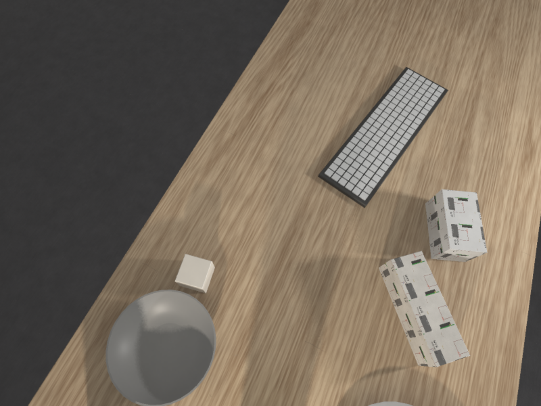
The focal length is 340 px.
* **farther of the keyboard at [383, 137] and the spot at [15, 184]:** the spot at [15, 184]
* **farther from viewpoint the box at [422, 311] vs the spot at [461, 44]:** the spot at [461, 44]
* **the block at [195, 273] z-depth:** 65.2 cm
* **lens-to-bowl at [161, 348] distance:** 64.4 cm
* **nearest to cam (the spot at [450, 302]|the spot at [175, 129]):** the spot at [450, 302]
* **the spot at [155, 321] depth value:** 66.1 cm
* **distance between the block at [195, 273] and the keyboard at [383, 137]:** 55.0 cm
